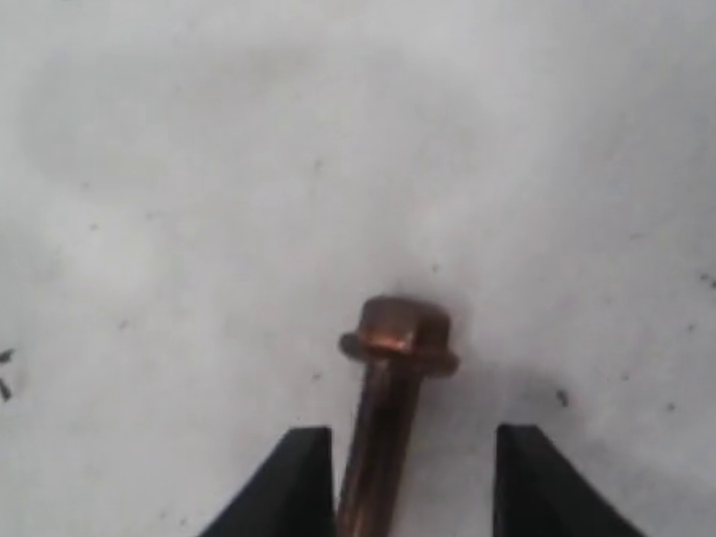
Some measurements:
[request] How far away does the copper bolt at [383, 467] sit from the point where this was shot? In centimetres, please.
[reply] 13.1
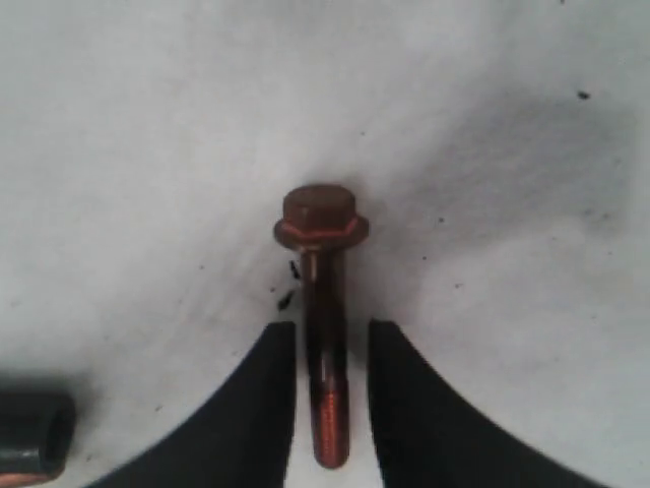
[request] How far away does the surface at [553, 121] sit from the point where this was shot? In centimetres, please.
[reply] 11.5
